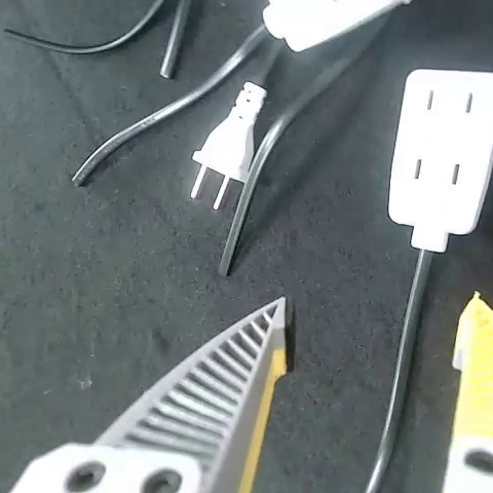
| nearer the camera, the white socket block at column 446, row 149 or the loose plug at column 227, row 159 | The white socket block |
